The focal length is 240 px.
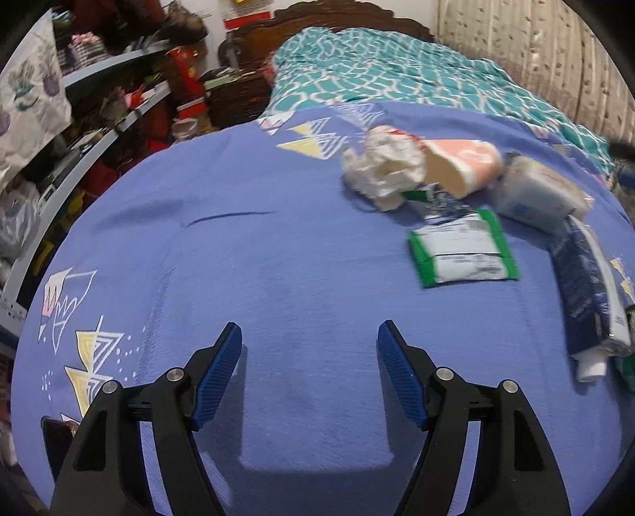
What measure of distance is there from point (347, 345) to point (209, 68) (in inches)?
84.50

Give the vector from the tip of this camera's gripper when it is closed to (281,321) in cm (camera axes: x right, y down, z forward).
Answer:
(-1.7, -0.3, 0.8)

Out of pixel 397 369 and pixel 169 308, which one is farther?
pixel 169 308

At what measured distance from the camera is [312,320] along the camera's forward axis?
138mm

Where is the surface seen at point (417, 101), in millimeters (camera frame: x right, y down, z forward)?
(247, -387, 432)

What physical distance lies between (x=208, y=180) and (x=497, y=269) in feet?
0.951

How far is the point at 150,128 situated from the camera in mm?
1101

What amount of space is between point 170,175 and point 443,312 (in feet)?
1.133

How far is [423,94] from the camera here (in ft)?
1.681

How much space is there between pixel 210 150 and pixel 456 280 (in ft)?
1.147

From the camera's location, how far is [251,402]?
0.111 metres

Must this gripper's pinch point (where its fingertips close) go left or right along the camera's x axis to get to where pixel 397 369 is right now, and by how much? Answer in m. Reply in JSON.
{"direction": "right", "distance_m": 0.035}

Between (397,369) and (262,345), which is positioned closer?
(397,369)

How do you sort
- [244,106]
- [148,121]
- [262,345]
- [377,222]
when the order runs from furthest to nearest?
[244,106] → [148,121] → [377,222] → [262,345]

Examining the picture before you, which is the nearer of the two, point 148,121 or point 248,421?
point 248,421

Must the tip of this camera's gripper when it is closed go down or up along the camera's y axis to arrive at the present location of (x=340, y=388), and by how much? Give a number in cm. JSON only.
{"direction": "down", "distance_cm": 2.7}

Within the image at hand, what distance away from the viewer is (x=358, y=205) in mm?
196

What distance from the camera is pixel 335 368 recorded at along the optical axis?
4.74 inches

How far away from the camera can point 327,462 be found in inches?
3.56

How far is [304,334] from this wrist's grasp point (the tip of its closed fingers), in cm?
0.5

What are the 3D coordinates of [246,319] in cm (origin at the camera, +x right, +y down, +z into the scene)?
(-3.9, 3.1, 14.0)

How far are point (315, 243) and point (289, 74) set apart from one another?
38.14 inches

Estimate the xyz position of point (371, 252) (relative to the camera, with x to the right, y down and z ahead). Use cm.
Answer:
(4.1, -1.0, 16.4)

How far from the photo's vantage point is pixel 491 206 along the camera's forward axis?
185 mm

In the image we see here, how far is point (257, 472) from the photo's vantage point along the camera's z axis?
8.8cm

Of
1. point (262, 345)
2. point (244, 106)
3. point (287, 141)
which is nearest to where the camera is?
point (262, 345)

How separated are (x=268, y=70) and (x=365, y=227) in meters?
1.604
